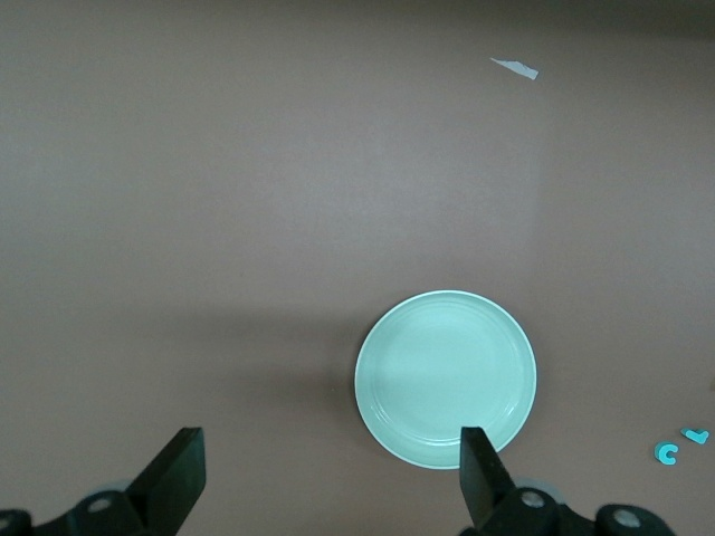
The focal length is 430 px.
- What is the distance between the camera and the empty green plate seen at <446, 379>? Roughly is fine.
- 486mm
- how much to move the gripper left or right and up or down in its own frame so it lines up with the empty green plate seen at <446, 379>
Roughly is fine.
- right: 106mm, down: 85mm
